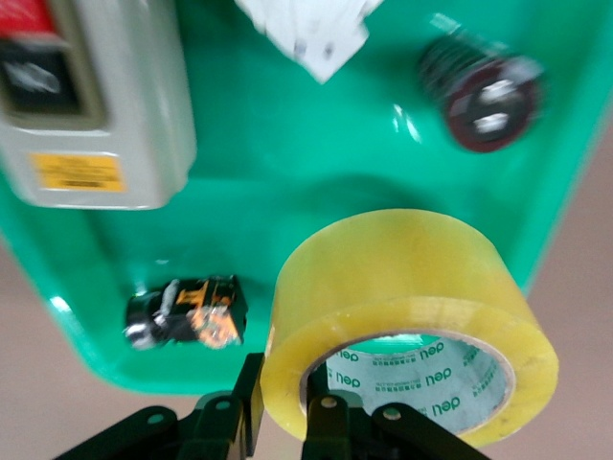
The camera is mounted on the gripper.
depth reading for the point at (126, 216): 8.1 inches.
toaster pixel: Not found.
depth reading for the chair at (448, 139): No chair in this image.
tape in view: Yes.
